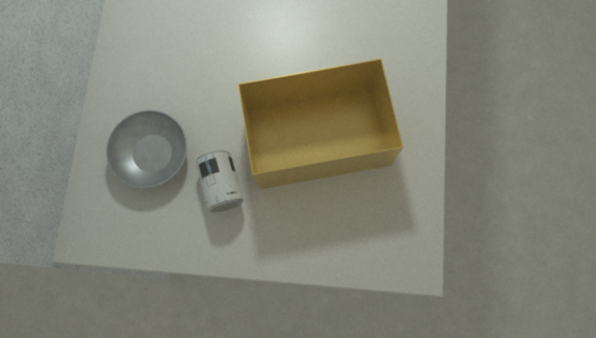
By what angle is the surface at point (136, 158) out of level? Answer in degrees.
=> 2 deg
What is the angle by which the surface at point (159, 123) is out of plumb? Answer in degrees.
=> 54 deg
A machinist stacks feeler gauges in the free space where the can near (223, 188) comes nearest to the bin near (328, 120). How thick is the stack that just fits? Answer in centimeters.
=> 3.5 cm
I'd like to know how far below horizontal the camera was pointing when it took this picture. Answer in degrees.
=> 76 deg
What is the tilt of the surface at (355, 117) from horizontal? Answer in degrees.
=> 0 deg
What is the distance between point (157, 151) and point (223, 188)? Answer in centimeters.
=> 19.6 cm
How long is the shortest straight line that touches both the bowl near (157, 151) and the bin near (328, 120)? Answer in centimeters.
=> 12.9 cm
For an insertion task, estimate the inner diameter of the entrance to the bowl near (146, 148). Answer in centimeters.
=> 16.2 cm
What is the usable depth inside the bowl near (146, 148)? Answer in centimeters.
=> 3.8 cm
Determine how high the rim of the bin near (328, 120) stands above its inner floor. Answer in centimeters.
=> 13.3 cm
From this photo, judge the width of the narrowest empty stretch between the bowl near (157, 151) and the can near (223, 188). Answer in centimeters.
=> 2.4 cm
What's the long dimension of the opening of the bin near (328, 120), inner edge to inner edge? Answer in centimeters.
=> 27.9 cm
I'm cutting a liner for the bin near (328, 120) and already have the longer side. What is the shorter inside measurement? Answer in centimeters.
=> 17.9 cm
